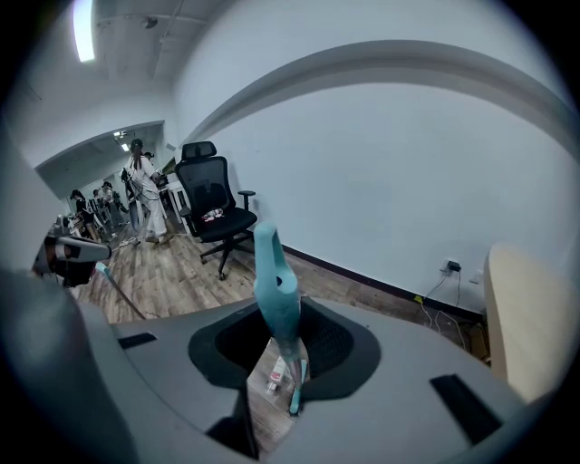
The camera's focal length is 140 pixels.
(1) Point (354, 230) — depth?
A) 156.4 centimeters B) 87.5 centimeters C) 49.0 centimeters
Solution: B)
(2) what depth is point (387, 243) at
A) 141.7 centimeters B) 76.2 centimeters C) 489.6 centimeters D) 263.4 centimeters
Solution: B)
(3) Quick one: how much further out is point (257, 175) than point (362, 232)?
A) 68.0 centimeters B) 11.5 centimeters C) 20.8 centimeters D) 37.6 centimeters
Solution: D)
